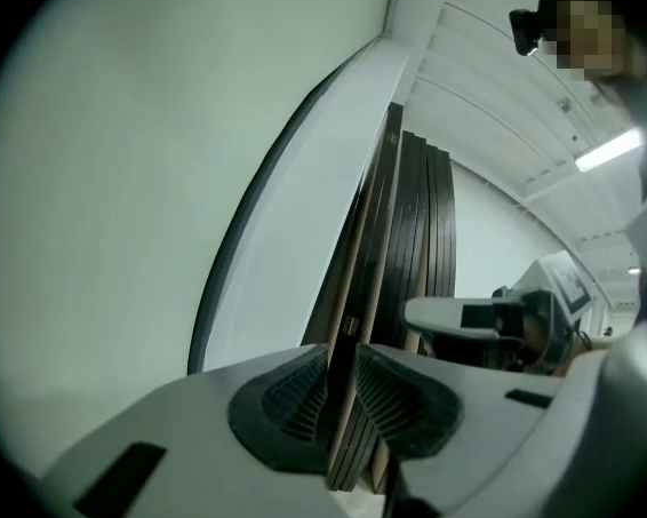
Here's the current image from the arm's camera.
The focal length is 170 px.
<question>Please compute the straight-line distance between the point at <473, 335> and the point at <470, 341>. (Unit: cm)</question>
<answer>Around 1.2 centimetres</answer>
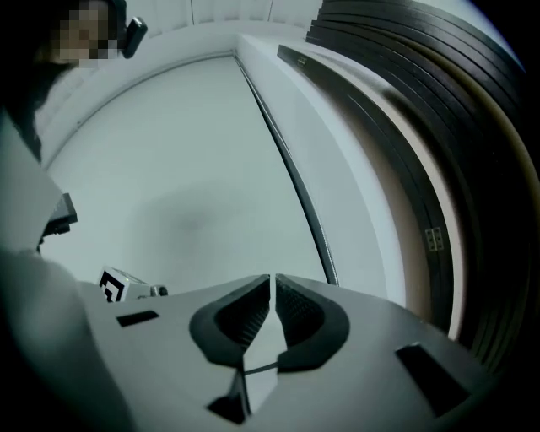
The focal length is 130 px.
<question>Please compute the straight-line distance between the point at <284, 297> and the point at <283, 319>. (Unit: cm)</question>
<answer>Around 2.6 centimetres</answer>
